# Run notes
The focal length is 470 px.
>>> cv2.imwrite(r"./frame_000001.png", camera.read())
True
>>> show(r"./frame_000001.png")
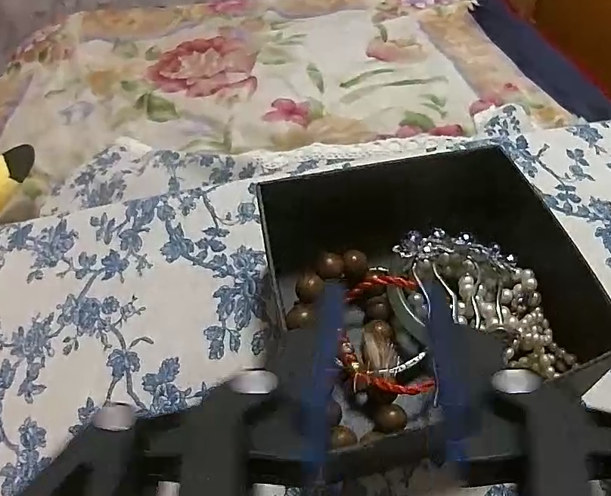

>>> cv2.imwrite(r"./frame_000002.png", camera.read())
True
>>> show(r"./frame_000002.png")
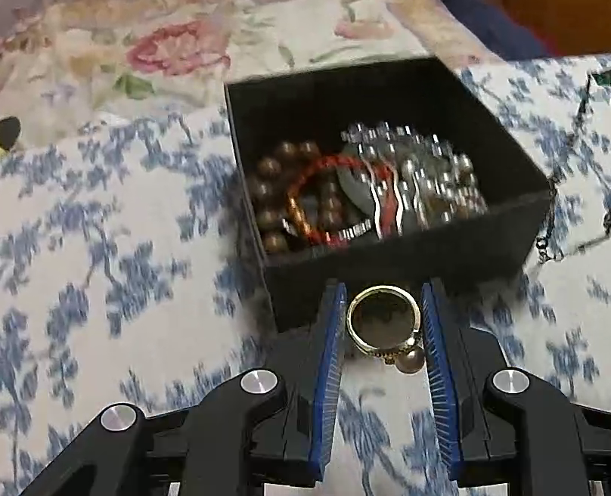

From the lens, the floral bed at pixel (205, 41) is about 99.7 cm away.
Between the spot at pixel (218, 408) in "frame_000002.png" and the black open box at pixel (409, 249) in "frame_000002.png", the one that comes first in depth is the spot at pixel (218, 408) in "frame_000002.png".
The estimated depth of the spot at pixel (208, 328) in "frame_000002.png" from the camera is 21.1 cm.
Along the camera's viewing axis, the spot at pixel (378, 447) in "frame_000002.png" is 17.2 cm out.
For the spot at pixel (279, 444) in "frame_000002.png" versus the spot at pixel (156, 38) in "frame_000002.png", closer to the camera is the spot at pixel (279, 444) in "frame_000002.png".
